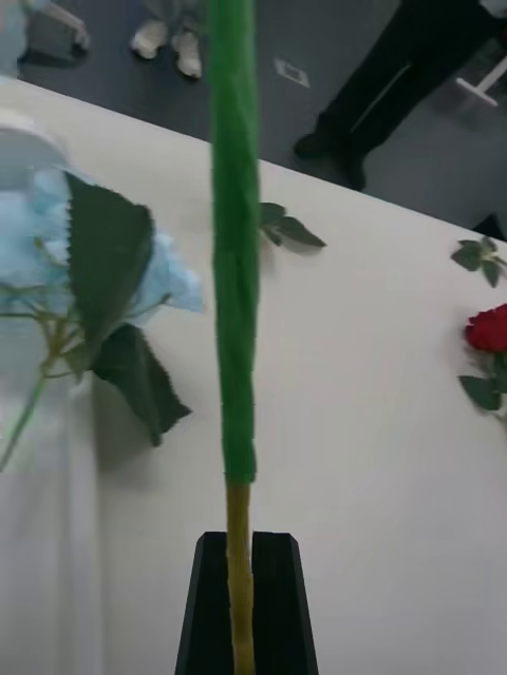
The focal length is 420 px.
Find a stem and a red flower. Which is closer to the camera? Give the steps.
Stem: pixel (21, 420), depth ≈ 26.1 cm
Red flower: pixel (485, 331), depth ≈ 53.5 cm
Compare the depths: 26.1 < 53.5
Closer to the camera: stem
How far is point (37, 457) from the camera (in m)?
0.26
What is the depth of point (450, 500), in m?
0.42
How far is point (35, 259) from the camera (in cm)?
22.4
